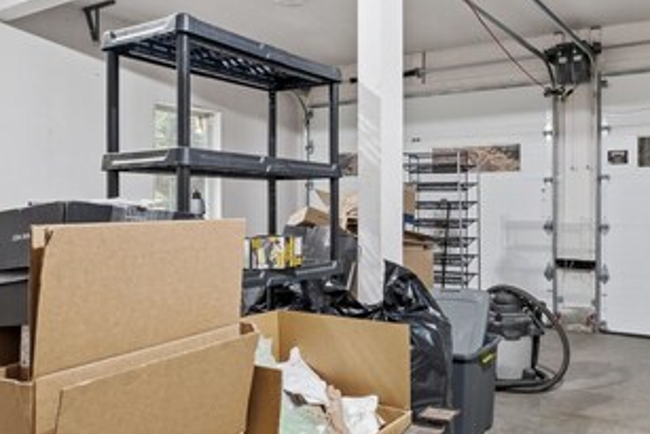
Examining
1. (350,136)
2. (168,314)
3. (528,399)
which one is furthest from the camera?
(350,136)

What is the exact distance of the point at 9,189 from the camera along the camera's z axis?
16.9 ft

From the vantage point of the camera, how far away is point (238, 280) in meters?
1.49

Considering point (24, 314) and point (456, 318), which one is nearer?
point (24, 314)

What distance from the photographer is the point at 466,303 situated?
318 cm

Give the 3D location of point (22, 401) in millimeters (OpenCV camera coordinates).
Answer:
(-490, 305, 1067)

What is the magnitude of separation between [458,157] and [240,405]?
17.0ft

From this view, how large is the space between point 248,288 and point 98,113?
4169 millimetres

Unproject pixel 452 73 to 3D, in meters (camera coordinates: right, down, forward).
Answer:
(1.45, -1.61, 6.49)

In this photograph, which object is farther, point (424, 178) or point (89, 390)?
point (424, 178)

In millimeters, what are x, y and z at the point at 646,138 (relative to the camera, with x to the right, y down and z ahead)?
(3030, -735, 5204)

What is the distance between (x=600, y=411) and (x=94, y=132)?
477 cm

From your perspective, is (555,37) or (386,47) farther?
(555,37)

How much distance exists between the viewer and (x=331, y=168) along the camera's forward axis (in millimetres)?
2469

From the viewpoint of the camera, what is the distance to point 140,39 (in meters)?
2.12

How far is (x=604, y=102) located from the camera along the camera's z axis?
5.43 m

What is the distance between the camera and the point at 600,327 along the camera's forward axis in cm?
547

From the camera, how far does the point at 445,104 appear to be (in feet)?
21.4

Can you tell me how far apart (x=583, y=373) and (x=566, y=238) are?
6.27 ft

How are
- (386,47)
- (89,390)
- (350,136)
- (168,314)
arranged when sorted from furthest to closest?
(350,136) > (386,47) > (168,314) > (89,390)

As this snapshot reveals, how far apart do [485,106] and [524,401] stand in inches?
141

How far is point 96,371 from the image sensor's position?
46.1 inches

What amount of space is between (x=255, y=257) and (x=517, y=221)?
4.30m
